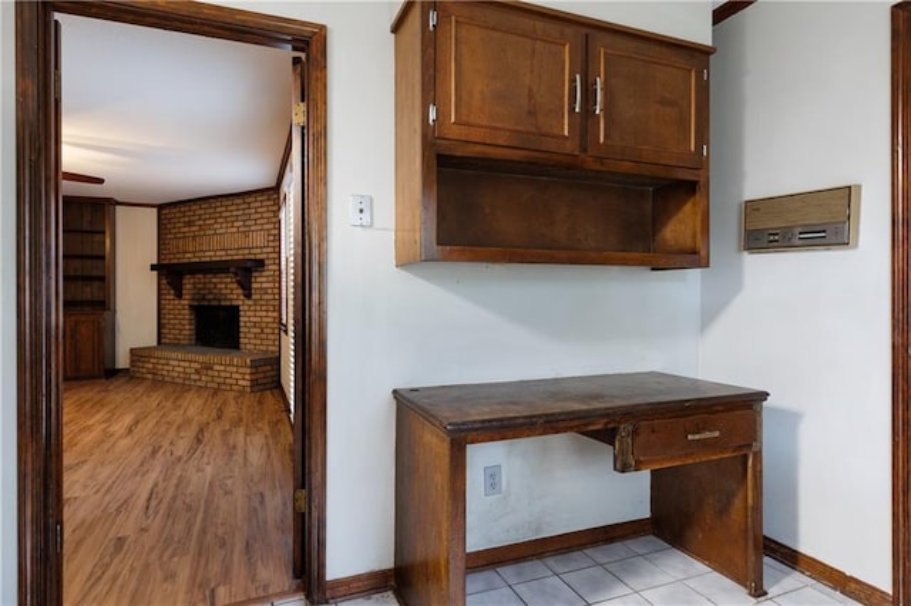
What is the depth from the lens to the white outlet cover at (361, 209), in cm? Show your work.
Opposite edges: (361, 194), (361, 227)
Actual size across the view ~ 11.9 cm
Size in pixels = 227 - 194 = 33 px
Focal length ~ 530 px
Distance from the camera = focal length * actual size / size in pixels = 530 * 11.9 / 33 = 191.1 cm
